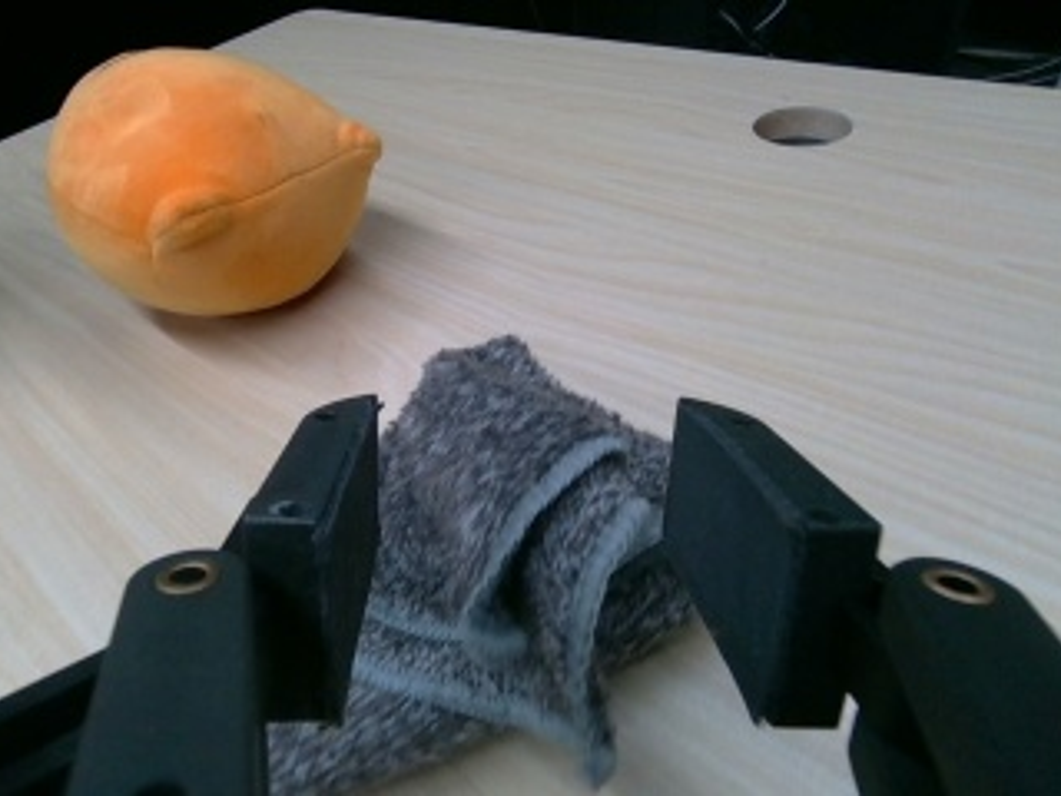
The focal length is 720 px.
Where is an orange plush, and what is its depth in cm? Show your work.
Position in the image: (213, 167)
Edge pixels: (55, 135), (351, 234)
Apparent size = sqrt((351 - 55)^2 + (234 - 135)^2) = 312 px
Real size ≈ 12.5 cm
Depth = focal length * real size / apparent size = 720 * 12.5 / 312 = 28.8 cm
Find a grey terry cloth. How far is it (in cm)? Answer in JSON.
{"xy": [518, 605], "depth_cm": 14.7}
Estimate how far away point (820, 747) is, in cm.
16.8
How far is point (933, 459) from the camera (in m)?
0.22
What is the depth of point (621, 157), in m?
0.40
